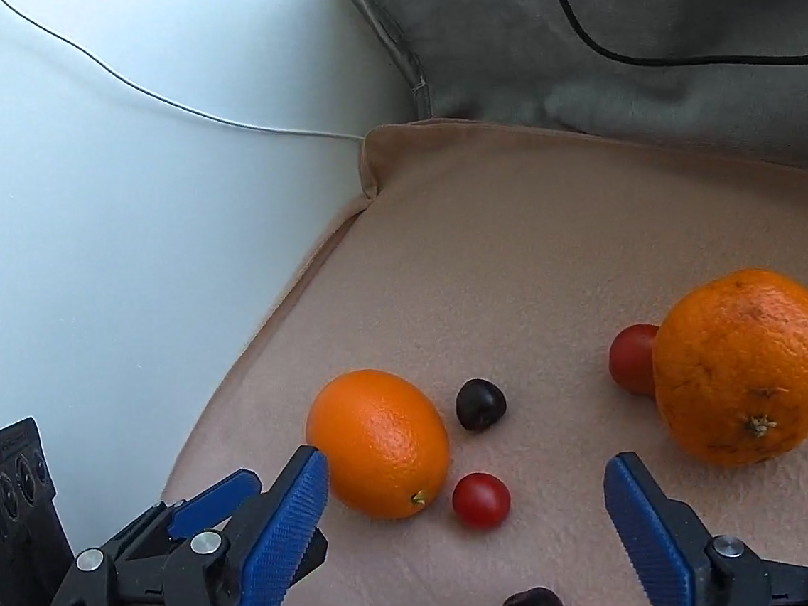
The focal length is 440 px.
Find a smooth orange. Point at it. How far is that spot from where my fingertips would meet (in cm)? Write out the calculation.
Where the fingertips would meet: at (466, 460), depth ≈ 12.9 cm
Smooth orange: at (382, 438), depth ≈ 17.0 cm
Forward = object depth - fingertip depth = 17.0 - 12.9 = 4.1 cm
Right of the fingertips ≈ -3.3 cm
Down from the fingertips ≈ 0.3 cm
Straight-line distance = √(forward² + right² + down²) = √(4.1² + (-3.3)² + 0.3²) = 5.3 cm
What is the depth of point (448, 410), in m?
0.220
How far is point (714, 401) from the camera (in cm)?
11.6
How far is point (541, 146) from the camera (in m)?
0.285
